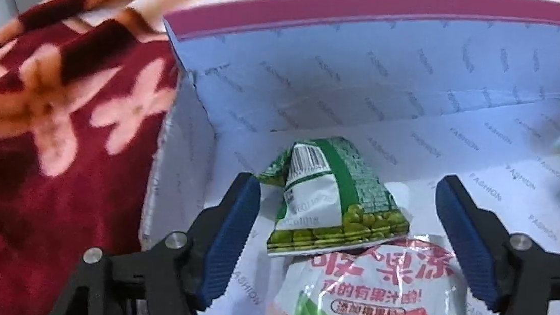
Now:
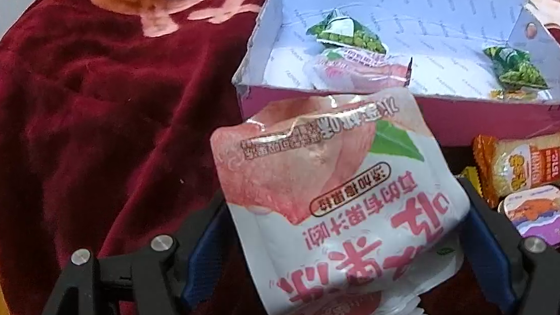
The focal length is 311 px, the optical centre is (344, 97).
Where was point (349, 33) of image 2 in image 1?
[333, 218]
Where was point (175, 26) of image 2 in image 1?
[74, 146]
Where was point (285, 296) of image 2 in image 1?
out of view
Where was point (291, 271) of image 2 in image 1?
out of view
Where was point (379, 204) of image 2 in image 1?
out of view
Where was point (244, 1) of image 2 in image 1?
[159, 80]
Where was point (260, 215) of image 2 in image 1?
out of view
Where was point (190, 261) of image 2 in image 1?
on the gripper
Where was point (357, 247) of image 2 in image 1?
out of view
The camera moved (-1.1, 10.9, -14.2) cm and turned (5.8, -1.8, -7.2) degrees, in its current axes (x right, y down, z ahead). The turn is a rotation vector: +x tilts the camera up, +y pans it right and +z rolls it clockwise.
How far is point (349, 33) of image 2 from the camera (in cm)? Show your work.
In image 1: (333, 218)
Lens distortion: too large to triangulate
Depth: about 24.9 cm
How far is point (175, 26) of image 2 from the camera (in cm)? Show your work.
In image 1: (74, 146)
Lens distortion: too large to triangulate
Depth: about 31.0 cm
